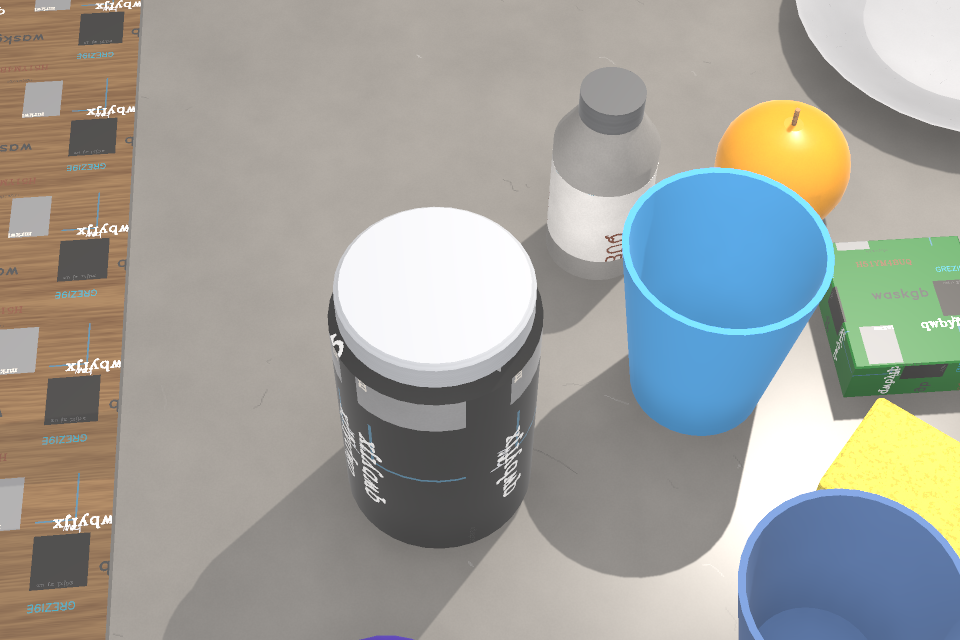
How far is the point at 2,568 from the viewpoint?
4.185 feet

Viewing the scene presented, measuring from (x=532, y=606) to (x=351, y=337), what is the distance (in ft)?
0.542

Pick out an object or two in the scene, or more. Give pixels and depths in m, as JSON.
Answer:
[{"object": "box", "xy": [895, 316], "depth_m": 0.673}, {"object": "jar", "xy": [436, 373], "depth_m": 0.514}]

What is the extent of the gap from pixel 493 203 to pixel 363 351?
240 mm

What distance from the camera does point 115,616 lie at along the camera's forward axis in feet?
2.001

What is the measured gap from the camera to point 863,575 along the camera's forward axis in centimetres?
58.6

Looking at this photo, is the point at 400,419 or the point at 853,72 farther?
the point at 853,72

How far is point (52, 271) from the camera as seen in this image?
57.72 inches

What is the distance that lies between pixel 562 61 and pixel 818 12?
147 mm

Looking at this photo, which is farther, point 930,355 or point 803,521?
point 930,355

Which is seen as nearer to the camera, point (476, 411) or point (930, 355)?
point (476, 411)

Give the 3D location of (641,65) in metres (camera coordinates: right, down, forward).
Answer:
(0.091, -0.143, 0.803)

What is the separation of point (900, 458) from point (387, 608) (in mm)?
230

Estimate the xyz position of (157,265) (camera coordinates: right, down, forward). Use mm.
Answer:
(-162, -27, 718)

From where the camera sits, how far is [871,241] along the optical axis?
0.698 meters

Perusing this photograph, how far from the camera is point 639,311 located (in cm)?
60.0

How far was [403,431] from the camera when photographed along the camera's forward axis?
544 millimetres

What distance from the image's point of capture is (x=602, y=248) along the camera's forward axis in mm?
694
